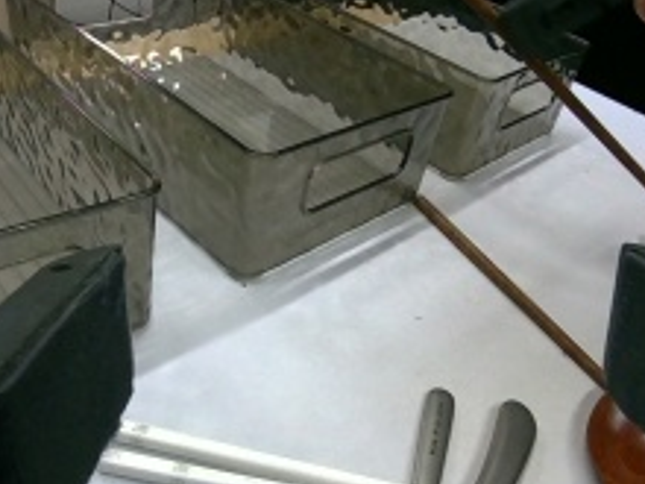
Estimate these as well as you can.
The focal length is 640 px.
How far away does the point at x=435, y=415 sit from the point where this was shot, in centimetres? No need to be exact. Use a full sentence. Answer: Along the camera's viewing axis, the point at x=435, y=415 is 28 cm out.
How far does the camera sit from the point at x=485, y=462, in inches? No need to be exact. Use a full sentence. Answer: Seen from the camera, the point at x=485, y=462 lies at a depth of 10 in.
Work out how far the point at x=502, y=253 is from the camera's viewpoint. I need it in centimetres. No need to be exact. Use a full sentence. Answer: The point at x=502, y=253 appears at a camera distance of 38 cm.
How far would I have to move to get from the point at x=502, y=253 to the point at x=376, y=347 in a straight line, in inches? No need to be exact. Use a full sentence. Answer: Measured in 3D, the distance from the point at x=502, y=253 to the point at x=376, y=347 is 5 in.
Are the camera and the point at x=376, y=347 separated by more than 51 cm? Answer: no
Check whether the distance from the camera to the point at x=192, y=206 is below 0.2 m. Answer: no
